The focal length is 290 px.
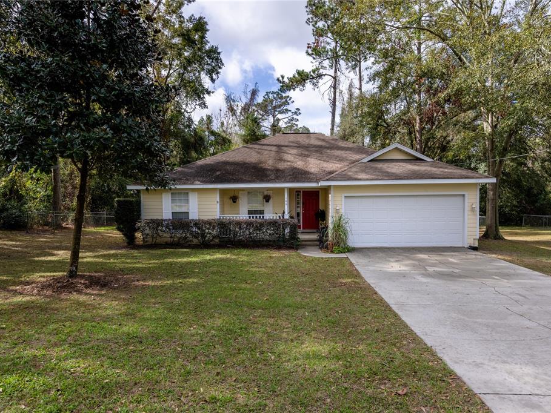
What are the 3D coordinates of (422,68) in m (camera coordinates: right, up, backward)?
(8.32, 7.83, -16.03)

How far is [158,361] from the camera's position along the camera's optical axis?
3458 millimetres

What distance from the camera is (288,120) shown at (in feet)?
95.0

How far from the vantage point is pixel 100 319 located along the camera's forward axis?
15.5 ft

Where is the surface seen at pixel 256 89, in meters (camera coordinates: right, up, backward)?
(-1.83, 11.73, -29.21)

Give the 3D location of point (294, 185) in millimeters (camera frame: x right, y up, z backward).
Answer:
(837, 907, -12515)

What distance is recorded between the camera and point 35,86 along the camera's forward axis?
219 inches

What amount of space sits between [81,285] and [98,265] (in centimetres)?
218

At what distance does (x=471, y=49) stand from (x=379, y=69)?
6.26 meters

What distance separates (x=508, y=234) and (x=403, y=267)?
46.3ft

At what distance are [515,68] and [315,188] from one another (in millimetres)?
9255

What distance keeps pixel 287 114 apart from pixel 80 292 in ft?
83.5

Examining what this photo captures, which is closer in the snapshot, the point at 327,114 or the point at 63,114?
the point at 63,114

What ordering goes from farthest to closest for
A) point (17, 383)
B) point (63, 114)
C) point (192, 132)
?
1. point (192, 132)
2. point (63, 114)
3. point (17, 383)

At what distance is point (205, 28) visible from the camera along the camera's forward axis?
17884 mm

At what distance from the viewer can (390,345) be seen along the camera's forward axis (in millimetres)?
3753

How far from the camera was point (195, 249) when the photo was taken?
11.3m

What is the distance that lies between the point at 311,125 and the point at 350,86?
7099 millimetres

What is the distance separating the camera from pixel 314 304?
5.26 metres

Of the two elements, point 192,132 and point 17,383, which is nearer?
point 17,383

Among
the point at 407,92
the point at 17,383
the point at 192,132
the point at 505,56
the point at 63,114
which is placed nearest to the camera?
the point at 17,383

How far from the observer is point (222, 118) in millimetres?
29532

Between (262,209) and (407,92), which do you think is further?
(407,92)
